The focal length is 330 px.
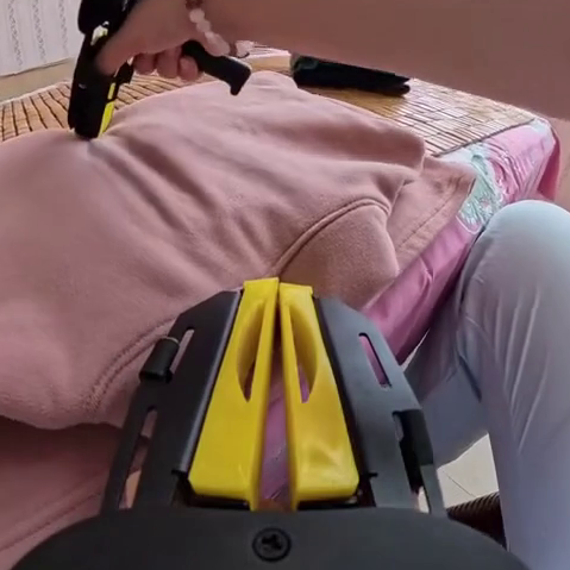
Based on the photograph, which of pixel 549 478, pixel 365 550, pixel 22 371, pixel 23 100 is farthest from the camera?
pixel 23 100

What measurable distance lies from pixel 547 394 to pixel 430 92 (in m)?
0.798

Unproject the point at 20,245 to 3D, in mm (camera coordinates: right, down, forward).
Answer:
(-145, -21, 149)

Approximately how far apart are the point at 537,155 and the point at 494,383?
62.2 cm

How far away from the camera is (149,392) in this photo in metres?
0.078

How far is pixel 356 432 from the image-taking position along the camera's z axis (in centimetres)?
7.1

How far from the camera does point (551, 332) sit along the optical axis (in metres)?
0.234

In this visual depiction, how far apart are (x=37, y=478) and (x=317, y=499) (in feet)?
0.439

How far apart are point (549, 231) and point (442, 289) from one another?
13.5cm

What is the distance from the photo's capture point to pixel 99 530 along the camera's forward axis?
4.4cm

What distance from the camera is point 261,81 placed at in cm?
37.4

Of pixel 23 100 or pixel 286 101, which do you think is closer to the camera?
pixel 286 101

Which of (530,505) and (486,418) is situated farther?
(486,418)

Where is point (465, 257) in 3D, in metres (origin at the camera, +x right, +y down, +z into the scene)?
(0.187, -0.028, 0.315)

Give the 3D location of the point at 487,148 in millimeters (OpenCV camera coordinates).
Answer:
(330, -222, 460)

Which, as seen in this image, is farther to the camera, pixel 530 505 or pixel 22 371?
pixel 530 505

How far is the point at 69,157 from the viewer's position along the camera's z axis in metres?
0.204

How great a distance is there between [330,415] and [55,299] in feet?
0.445

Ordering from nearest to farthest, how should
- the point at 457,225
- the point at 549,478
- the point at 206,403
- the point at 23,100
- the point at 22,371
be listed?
the point at 206,403 → the point at 22,371 → the point at 549,478 → the point at 457,225 → the point at 23,100

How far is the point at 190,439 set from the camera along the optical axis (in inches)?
2.66

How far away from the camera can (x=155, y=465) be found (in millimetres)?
62

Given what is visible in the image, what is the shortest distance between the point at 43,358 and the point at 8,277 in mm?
57

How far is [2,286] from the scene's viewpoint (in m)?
0.131
